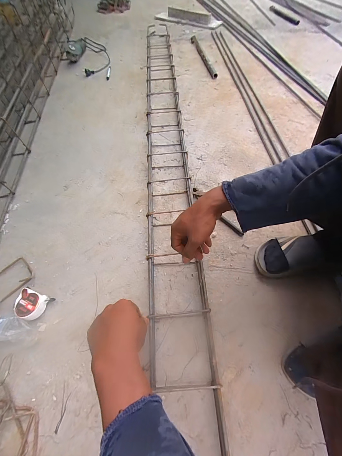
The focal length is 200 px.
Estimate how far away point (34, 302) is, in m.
0.502
